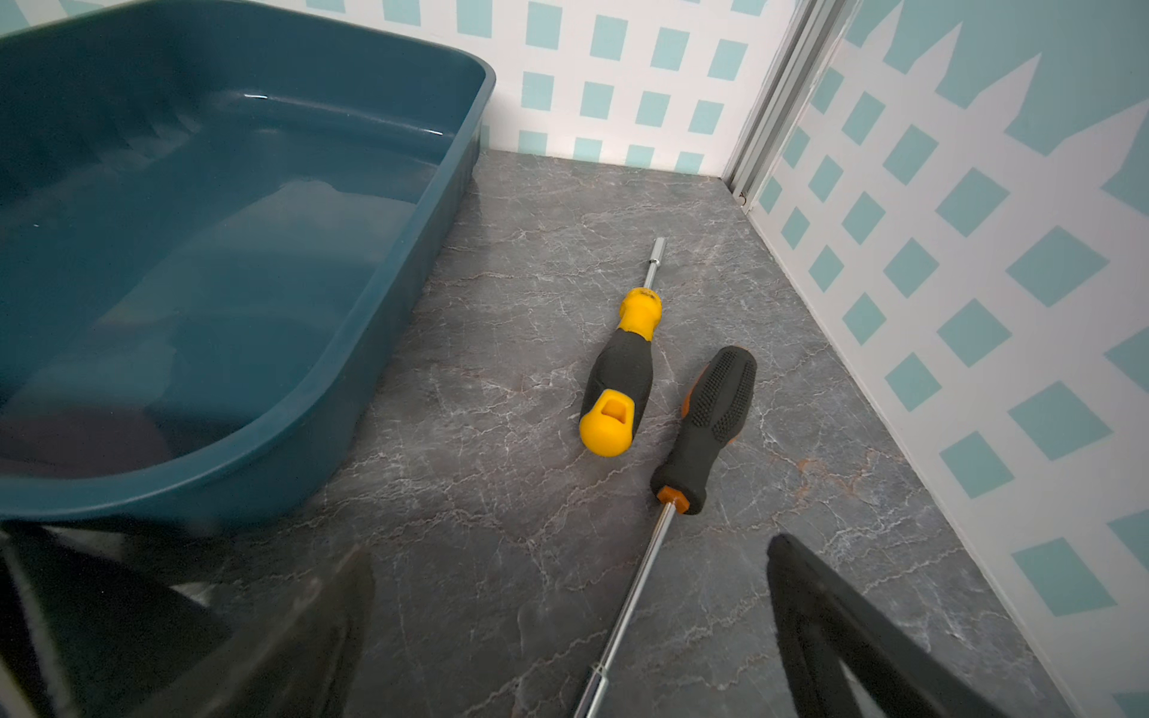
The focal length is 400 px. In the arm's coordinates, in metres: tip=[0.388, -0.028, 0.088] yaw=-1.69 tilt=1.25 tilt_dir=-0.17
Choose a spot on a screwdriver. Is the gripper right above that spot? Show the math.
Screwdriver: pixel (716, 405)
Going straight down, the gripper lands at: (535, 652)
Error right in the picture ≈ 0.083 m
Error up in the picture ≈ 0.095 m
Picture right, in the arm's axes = (cos(yaw), sin(yaw)) = (cos(-1.69), sin(-1.69)) = (-0.119, -0.993)
Picture up, in the arm's axes = (-sin(yaw), cos(yaw)) = (0.993, -0.119)
Move = error right × picture right + error up × picture up = 0.083 × (-0.119, -0.993) + 0.095 × (0.993, -0.119) = (0.084, -0.094) m
Goal = tip + move = (0.388, -0.028) + (0.084, -0.094) = (0.472, -0.122) m
Distance to move = √(0.084² + (-0.094)²) = 0.126 m
Lined up (within 0.02 m)? 0.126 ≥ 0.02, so no
